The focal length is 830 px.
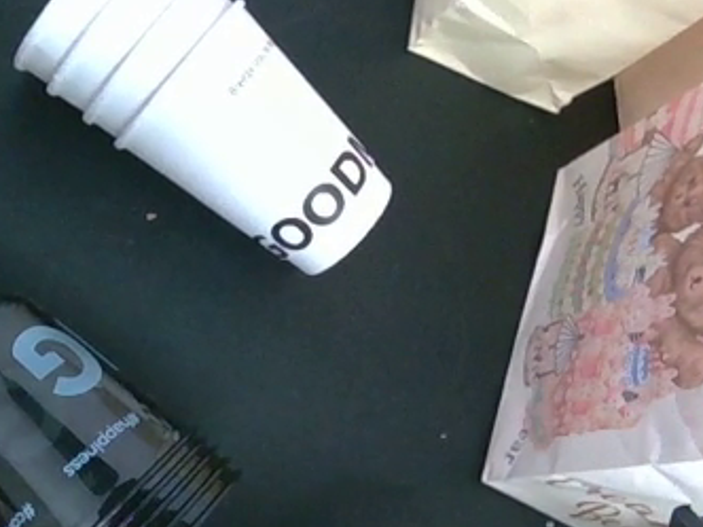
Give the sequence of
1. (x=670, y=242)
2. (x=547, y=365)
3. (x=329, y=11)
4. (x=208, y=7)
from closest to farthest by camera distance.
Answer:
(x=208, y=7)
(x=670, y=242)
(x=547, y=365)
(x=329, y=11)

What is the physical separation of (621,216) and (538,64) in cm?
11.2

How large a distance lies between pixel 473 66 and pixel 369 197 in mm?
167

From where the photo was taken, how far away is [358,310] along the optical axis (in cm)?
43.6

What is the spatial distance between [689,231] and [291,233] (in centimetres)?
18.1

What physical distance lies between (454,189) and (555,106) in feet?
0.335

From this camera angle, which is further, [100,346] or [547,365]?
[547,365]

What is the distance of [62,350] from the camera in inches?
11.67

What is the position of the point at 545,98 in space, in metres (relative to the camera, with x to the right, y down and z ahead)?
(0.121, -0.103, 0.529)

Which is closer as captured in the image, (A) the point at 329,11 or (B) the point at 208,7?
(B) the point at 208,7

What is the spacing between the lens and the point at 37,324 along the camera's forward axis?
29.9 cm

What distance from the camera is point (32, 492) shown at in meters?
0.271

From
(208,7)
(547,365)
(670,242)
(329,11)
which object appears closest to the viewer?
(208,7)

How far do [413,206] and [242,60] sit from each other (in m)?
0.155

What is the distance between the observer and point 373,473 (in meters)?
0.414

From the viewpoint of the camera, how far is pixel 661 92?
0.551 meters

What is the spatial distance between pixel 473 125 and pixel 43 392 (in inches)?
12.56

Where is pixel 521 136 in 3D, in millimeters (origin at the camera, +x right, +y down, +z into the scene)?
(106, -79, 528)

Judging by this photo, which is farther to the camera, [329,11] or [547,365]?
[329,11]

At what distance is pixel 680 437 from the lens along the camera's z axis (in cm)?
34.2

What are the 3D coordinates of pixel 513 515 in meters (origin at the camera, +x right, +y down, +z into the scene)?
(0.086, 0.134, 0.445)

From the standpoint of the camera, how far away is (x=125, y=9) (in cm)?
32.9

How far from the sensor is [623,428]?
0.369 m
